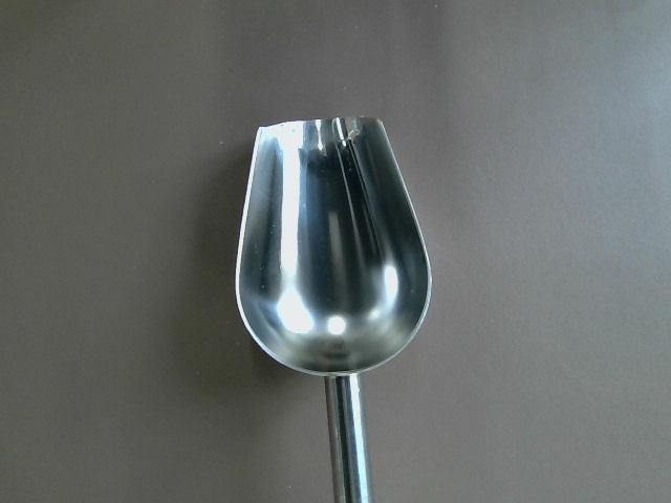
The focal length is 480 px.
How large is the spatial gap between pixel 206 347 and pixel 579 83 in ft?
0.90

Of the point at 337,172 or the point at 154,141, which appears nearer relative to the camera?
the point at 337,172

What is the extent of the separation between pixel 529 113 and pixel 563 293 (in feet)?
0.36

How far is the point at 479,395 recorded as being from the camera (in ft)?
0.92

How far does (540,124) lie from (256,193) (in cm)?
17.5

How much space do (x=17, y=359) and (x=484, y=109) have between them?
0.31m

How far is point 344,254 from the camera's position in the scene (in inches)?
10.16

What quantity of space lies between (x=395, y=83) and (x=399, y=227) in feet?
0.32

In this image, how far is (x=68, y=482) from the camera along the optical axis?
0.28 metres

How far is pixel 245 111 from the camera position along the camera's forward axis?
29.2 centimetres

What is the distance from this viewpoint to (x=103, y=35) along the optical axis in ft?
0.97

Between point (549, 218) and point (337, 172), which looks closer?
point (337, 172)

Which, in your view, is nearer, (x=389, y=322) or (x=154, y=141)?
(x=389, y=322)

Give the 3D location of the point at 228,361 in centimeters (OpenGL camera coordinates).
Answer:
(-6.3, -6.5, -28.2)

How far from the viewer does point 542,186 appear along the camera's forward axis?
289mm

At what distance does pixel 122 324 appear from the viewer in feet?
0.93

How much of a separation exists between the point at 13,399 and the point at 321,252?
200 mm

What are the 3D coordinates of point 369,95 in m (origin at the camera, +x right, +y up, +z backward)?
(0.020, 0.093, -0.293)

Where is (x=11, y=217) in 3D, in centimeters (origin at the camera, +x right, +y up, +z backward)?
(-19.4, 1.9, -28.8)

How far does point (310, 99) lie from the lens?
0.29 m

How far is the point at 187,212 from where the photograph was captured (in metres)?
0.29
